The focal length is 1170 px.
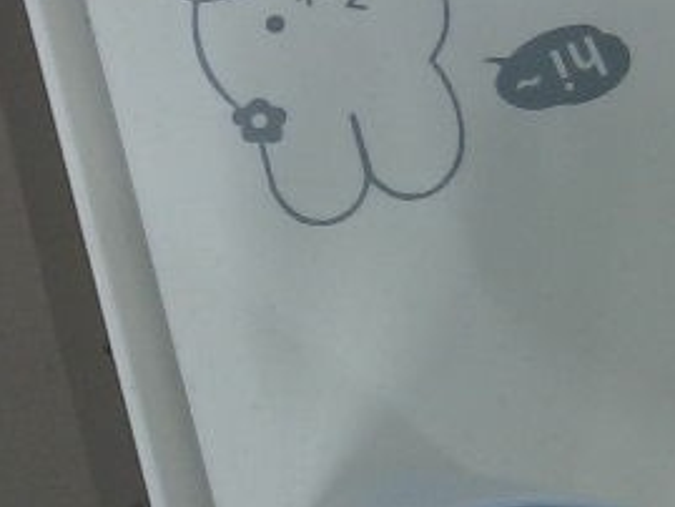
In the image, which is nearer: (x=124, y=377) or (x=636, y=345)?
(x=124, y=377)

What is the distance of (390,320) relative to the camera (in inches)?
9.59

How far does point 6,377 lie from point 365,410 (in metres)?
0.073

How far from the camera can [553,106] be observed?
24.9 centimetres

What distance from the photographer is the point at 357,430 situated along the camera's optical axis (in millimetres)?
242

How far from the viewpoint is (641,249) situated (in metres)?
0.251

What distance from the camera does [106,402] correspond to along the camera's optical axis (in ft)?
0.777

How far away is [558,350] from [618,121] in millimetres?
49

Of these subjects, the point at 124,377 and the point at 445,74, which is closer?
the point at 124,377

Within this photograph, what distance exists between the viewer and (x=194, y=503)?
23.6 cm

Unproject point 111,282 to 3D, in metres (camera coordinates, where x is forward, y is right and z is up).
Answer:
(0.233, -0.045, -0.006)

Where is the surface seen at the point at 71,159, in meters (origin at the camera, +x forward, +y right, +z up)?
(0.224, -0.052, 0.018)

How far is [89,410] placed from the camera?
0.237 metres

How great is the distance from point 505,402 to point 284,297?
0.049 meters

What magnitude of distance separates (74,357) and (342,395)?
55mm

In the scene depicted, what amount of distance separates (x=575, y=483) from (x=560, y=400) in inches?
0.65

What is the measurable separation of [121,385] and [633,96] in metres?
0.122

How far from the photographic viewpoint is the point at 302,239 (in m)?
0.242

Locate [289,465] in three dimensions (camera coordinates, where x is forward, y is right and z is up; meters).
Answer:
(0.240, -0.010, -0.043)

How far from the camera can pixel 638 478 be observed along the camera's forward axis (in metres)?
0.250
